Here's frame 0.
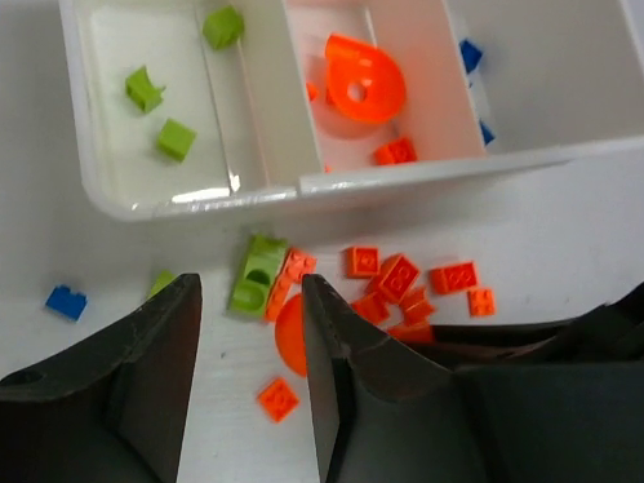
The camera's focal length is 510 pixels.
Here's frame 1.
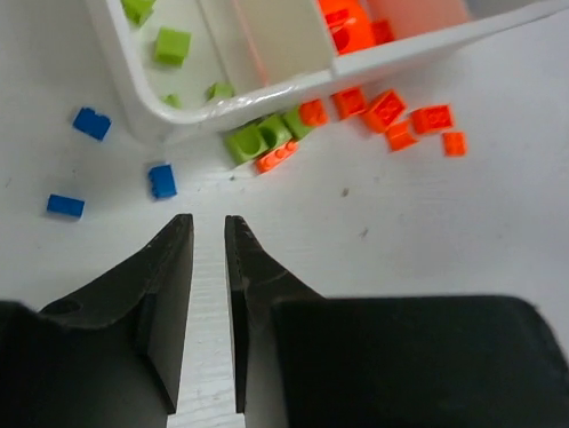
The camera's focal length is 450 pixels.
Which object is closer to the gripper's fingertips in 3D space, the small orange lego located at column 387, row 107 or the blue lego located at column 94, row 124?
The blue lego
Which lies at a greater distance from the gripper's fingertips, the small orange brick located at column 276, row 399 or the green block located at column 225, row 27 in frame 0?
The green block
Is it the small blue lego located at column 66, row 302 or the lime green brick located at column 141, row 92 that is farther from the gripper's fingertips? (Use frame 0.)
The lime green brick
